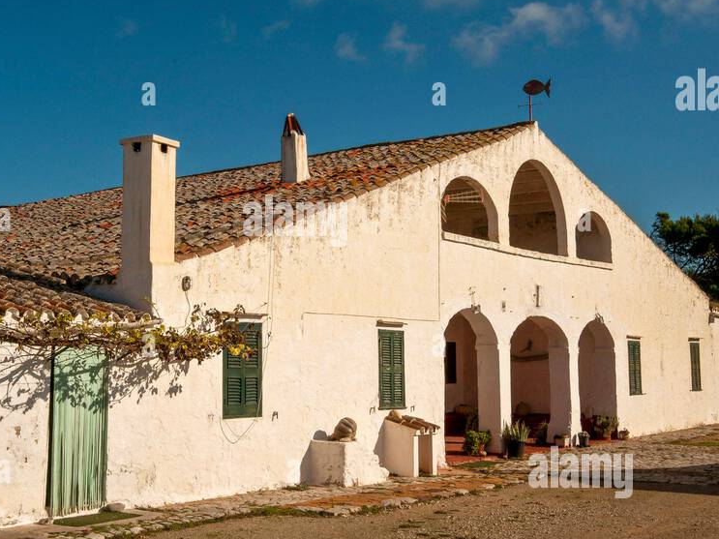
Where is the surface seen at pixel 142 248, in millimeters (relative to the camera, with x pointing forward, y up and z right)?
(11439, 261, -2647)

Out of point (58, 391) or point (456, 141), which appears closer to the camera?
point (58, 391)

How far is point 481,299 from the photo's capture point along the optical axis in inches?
685

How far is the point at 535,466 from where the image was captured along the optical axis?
16243 mm

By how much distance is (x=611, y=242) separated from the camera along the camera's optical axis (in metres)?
22.0

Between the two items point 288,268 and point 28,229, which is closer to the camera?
point 288,268

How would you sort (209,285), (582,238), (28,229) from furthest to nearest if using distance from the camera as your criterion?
(582,238), (28,229), (209,285)

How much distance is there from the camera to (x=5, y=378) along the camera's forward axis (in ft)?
31.8

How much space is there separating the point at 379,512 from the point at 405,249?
16.5ft

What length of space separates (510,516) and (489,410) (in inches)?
261

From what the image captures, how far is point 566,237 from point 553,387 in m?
3.15

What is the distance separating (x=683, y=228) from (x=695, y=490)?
74.0 feet

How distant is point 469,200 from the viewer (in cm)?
2217

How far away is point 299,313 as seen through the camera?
44.0 feet

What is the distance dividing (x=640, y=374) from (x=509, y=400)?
589cm

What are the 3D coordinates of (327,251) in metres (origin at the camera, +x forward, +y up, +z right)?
(13.92, 0.27, -0.47)

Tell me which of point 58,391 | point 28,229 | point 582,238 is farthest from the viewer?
point 582,238

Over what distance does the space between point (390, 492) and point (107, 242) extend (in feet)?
19.3

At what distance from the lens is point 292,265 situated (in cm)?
1333

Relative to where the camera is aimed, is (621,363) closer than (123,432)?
No

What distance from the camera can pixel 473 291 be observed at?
17.2 meters

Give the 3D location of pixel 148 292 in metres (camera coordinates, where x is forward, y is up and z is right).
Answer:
(11.32, -0.28, -2.55)

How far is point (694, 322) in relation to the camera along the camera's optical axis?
25.3 metres
